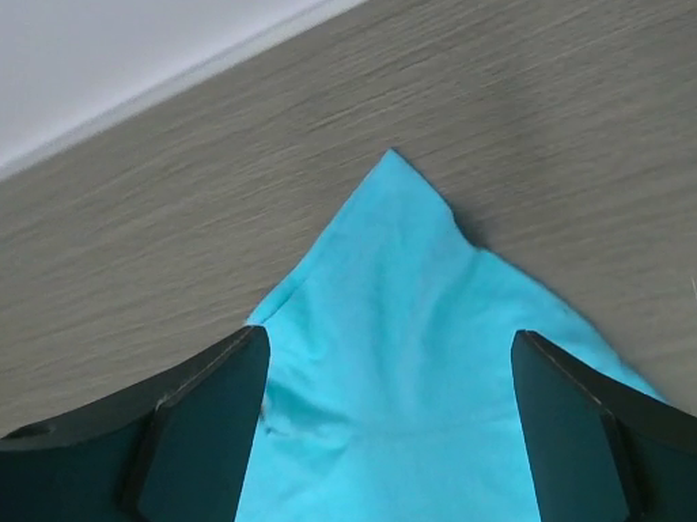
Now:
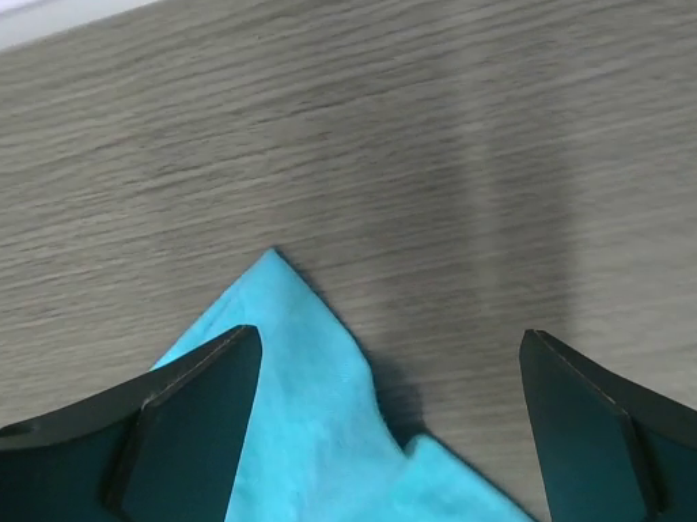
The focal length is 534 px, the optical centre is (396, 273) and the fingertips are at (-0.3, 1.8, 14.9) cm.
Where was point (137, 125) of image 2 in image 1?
[312, 91]
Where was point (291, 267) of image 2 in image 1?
[404, 159]
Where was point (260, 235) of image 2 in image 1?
[384, 142]
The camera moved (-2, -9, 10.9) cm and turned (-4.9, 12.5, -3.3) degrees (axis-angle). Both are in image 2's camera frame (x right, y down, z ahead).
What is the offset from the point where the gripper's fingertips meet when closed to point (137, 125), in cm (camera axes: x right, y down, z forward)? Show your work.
In image 1: (312, 91)
Lens distortion: small
Corrected for the turn = (312, 91) rotated by (4.9, -12.5, 3.3) degrees = (194, 17)
Disparity in y = 17 - 125 = -108 px
Pixels from centre = 17 - 273 = -256 px
Depth = (focal length · move down - pixels from centre · move ahead) / disparity = (534 · (-9) - (-256) · 10.9) / (-108) = (-4806 - (-2790.4)) / (-108) = -2015.6 / (-108) = 18.7 cm
Right of the camera = (x - centre x) · depth / focal length = (137 - 396) · 18.7 / 534 = -9.1 cm
Down from the camera = (y - centre y) · depth / focal length = (125 - 273) · 18.7 / 534 = -5.2 cm
From the fingertips = (right, down, depth) - fingertips = (-9.1, -5.2, 18.7) - (-0.3, 1.8, 14.9) = (-8.8, -7.0, 3.8) cm
If I closed now, would that point be between the fingertips? no
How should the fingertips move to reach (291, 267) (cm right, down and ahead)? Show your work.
In image 1: (404, 159)
Lens distortion: small
Corrected for the turn = (404, 159) rotated by (4.9, -12.5, 3.3) degrees = (293, 105)
Disparity in y = 105 - 267 = -162 px
Pixels from centre = 105 - 273 = -168 px
Depth = (focal length · move down - pixels from centre · move ahead) / disparity = (534 · (-9) - (-168) · 10.9) / (-162) = (-4806 - (-1831.2)) / (-162) = -2974.8 / (-162) = 18.4 cm
Right of the camera = (x - centre x) · depth / focal length = (291 - 396) · 18.4 / 534 = -3.6 cm
Down from the camera = (y - centre y) · depth / focal length = (267 - 273) · 18.4 / 534 = -0.2 cm
From the fingertips = (right, down, depth) - fingertips = (-3.6, -0.2, 18.4) - (-0.3, 1.8, 14.9) = (-3.3, -2.0, 3.5) cm
If I closed now, would that point be between the fingertips? no
